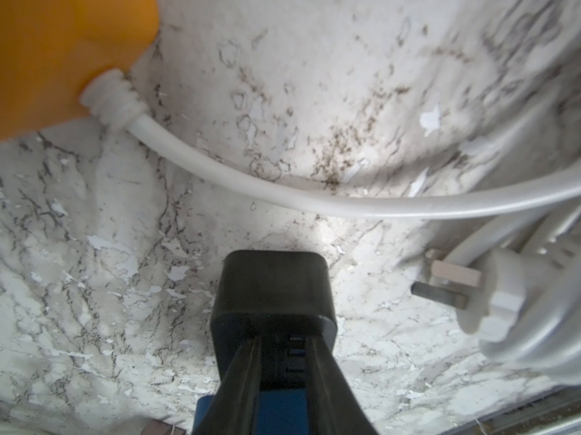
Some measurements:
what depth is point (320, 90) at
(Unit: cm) Roughly 7.7 cm from the viewpoint.
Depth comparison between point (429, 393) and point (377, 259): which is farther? My answer is point (429, 393).
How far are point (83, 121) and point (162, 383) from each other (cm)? They're about 17.5 cm apart.
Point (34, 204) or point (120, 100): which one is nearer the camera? Point (120, 100) is closer.
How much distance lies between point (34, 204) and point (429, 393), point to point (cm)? Around 25.9 cm.
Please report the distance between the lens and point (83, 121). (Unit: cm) 7.9 cm, roughly.
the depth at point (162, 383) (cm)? I'd say 17.4 cm.
